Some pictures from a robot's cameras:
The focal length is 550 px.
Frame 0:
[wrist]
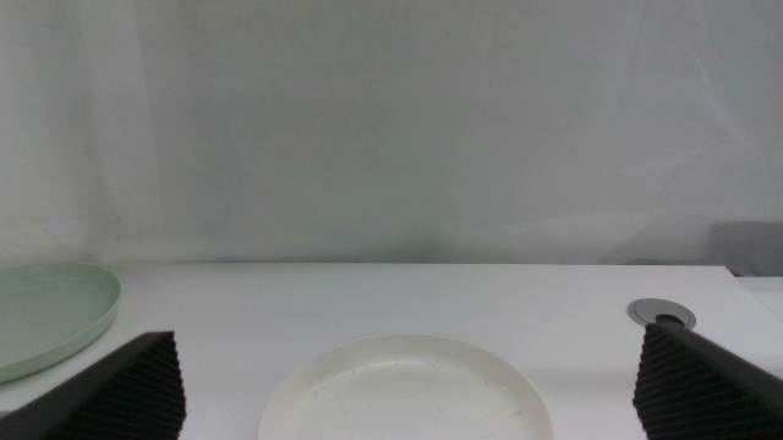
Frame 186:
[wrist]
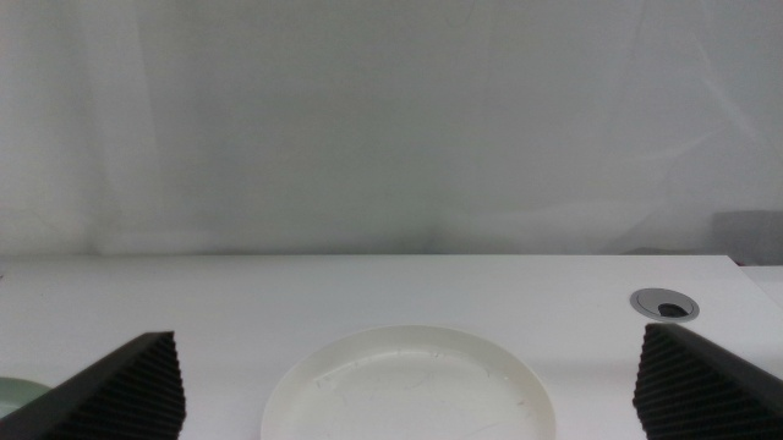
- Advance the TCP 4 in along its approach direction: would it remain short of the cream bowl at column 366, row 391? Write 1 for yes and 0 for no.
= 1
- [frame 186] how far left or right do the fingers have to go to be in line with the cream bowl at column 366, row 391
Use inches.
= left: 0.9
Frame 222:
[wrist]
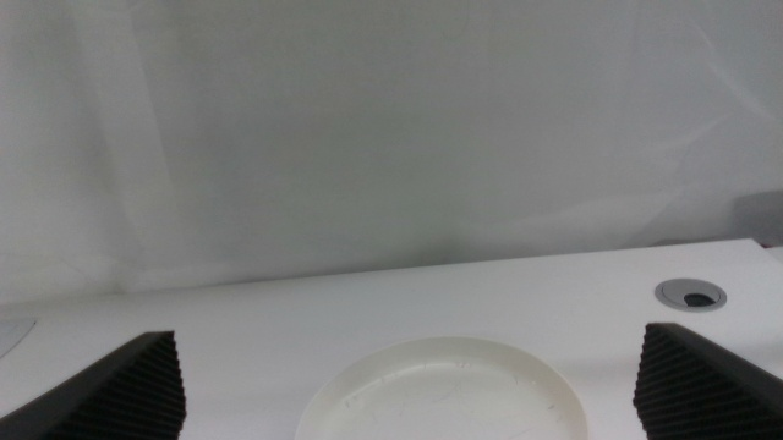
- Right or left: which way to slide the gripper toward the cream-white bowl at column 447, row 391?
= right
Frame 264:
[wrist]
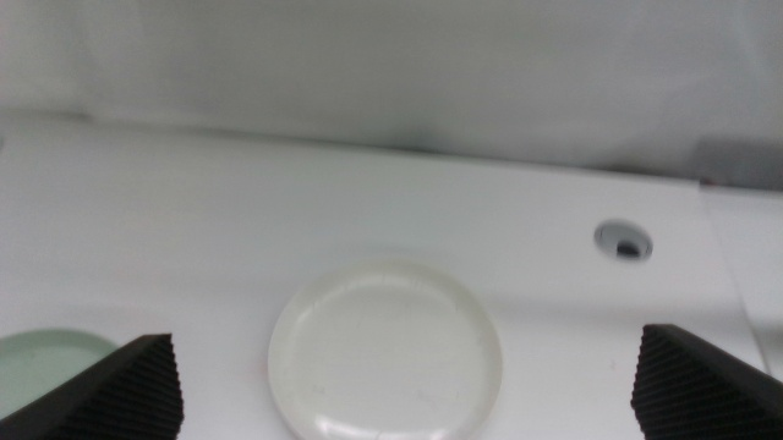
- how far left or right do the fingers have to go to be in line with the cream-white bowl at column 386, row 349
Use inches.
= left: 0.4
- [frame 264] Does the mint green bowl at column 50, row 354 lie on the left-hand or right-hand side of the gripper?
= left
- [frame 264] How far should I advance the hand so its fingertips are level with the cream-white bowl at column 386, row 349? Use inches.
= 11.4
